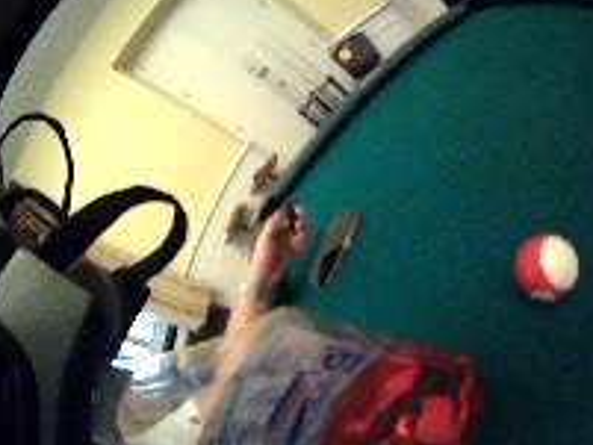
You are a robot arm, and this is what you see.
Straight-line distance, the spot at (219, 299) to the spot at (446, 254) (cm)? 287.4 centimeters
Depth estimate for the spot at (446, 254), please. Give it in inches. 9.4 inches
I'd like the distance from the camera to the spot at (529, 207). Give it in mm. 167 millimeters
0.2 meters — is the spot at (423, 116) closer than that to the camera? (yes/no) No
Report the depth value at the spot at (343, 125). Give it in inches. 26.8 inches
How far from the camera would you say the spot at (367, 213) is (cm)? 40.6 centimeters
